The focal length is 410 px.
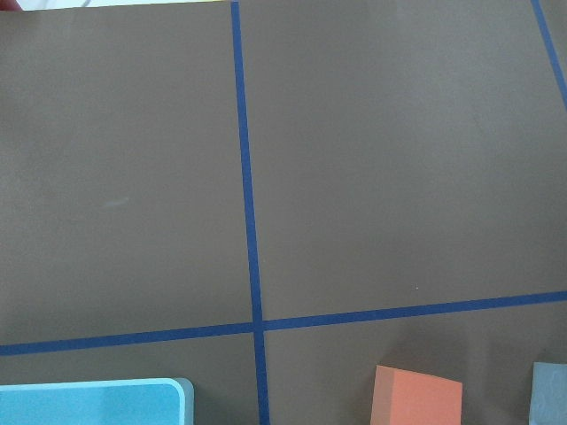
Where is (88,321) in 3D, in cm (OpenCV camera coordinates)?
(-19.4, 10.7, 40.9)

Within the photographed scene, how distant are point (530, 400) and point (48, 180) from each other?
0.55m

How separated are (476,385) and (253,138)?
352 millimetres

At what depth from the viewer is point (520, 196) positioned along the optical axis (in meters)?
0.47

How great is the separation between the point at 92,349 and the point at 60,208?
0.498 feet

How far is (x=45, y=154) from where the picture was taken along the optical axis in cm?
45.4

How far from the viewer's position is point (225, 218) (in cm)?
44.6

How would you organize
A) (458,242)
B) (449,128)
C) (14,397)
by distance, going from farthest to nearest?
(449,128)
(458,242)
(14,397)

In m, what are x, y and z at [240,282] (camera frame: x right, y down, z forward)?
(-0.045, 0.071, 0.429)

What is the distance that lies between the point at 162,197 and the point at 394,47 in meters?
0.34

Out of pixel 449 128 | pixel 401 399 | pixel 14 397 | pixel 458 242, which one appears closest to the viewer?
pixel 401 399

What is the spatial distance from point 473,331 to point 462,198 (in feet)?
0.48

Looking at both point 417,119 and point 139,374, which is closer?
point 139,374

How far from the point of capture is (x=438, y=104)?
1.642 feet

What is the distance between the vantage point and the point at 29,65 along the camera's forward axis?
48.2cm

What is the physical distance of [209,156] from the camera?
1.525ft

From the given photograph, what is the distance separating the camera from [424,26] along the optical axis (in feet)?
1.74

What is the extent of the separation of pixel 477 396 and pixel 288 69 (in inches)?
16.38

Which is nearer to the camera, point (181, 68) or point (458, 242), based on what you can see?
point (458, 242)

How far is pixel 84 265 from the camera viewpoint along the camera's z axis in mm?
424

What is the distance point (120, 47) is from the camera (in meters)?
0.50

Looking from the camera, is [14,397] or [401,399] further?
[14,397]

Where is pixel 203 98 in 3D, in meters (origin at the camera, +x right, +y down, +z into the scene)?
(-0.094, -0.136, 0.484)
